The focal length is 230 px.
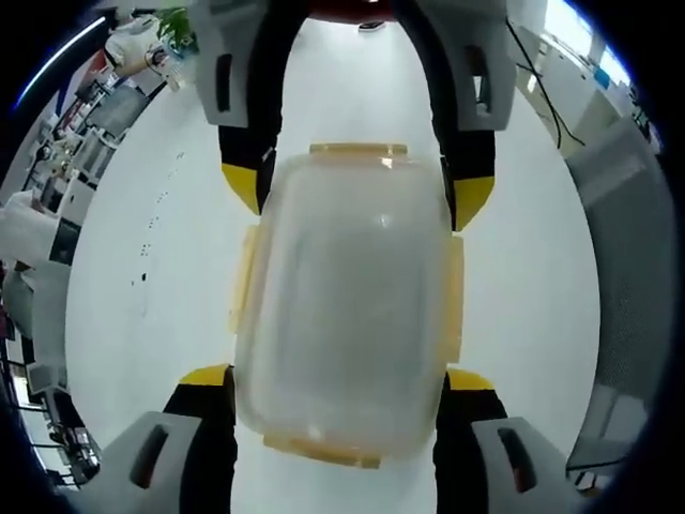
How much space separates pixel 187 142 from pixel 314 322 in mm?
383

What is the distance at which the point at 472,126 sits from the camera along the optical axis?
0.196 feet

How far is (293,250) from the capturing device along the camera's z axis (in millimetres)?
146

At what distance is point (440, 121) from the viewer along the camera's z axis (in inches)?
2.53

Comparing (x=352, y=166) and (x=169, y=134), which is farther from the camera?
(x=169, y=134)

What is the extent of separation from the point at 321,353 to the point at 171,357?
0.638 feet

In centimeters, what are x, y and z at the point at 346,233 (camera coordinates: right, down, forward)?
(0.5, -2.0, 14.4)

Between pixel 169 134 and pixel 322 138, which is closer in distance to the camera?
pixel 322 138

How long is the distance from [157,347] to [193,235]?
0.145 metres

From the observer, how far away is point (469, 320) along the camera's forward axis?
155 millimetres

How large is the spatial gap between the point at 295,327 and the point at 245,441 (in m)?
0.146

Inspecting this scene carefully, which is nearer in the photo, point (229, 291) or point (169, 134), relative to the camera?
point (229, 291)

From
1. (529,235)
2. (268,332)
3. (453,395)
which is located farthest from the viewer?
(529,235)

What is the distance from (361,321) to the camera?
130mm

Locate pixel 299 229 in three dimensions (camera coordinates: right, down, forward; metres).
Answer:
(-0.027, -0.024, 0.149)

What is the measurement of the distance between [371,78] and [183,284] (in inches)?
14.85

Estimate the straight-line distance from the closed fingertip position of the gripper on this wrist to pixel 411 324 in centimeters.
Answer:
4.7

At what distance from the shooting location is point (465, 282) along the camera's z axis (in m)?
0.164

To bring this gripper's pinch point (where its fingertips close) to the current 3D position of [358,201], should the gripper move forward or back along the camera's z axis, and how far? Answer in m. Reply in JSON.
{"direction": "forward", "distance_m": 0.022}

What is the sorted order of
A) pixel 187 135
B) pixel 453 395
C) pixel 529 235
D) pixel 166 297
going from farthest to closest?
1. pixel 187 135
2. pixel 166 297
3. pixel 529 235
4. pixel 453 395

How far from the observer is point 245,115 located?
0.070 metres

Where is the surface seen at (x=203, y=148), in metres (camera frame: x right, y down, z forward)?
(-0.207, -0.178, 0.268)

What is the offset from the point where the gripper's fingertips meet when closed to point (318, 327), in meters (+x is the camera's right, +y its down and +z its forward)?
(-0.010, -0.013, 0.008)

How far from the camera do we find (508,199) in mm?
176

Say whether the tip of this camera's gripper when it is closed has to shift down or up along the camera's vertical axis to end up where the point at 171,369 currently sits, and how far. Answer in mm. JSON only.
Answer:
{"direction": "down", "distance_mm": 68}

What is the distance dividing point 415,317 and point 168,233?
29.7 cm

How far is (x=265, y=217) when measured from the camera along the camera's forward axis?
0.152 metres
